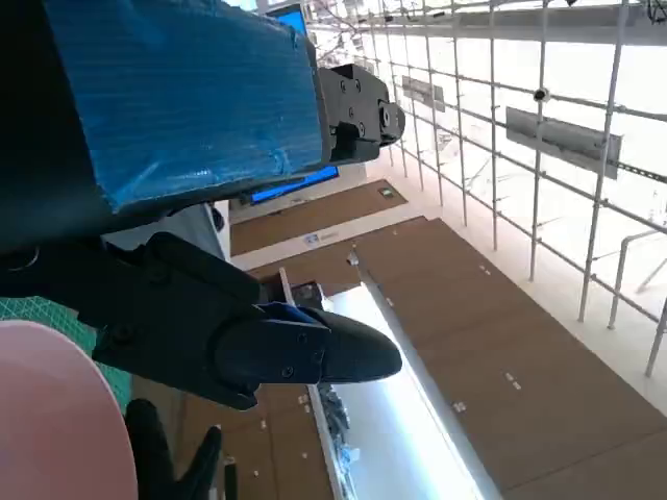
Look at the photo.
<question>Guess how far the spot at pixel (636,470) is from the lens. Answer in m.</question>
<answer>1.773</answer>
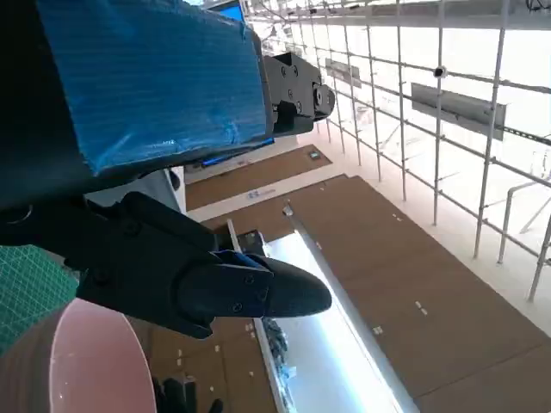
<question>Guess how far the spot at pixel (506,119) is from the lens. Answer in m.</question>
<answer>2.541</answer>
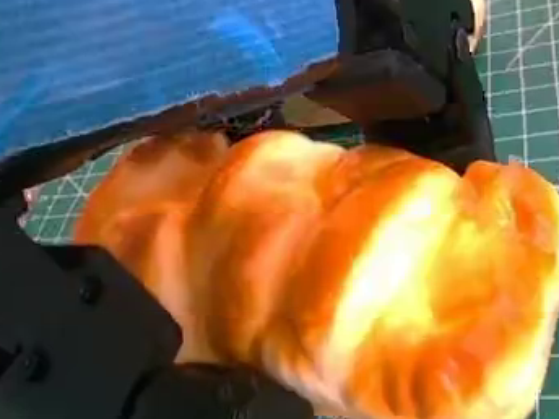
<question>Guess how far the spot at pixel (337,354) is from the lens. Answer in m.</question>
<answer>0.102</answer>
